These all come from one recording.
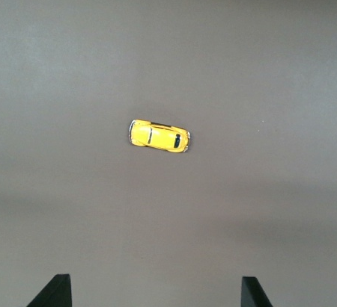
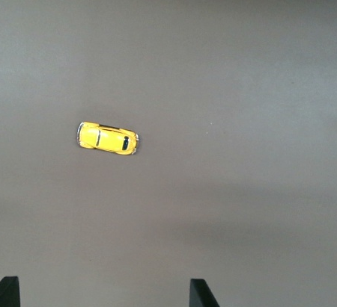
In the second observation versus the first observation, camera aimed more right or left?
Right.
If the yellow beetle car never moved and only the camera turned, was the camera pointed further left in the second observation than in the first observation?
No.
